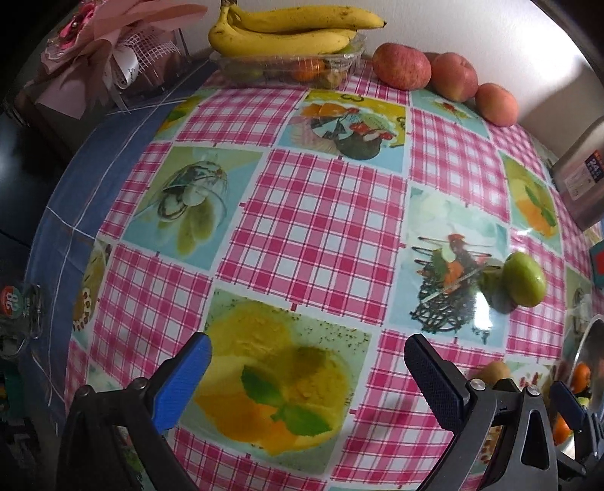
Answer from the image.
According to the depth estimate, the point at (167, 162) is 192 mm from the camera.
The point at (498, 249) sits 156 mm from the camera.
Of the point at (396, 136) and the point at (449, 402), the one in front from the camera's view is the point at (449, 402).
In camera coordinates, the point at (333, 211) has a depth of 168 mm.
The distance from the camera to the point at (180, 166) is 189 mm.
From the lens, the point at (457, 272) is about 152 mm away.
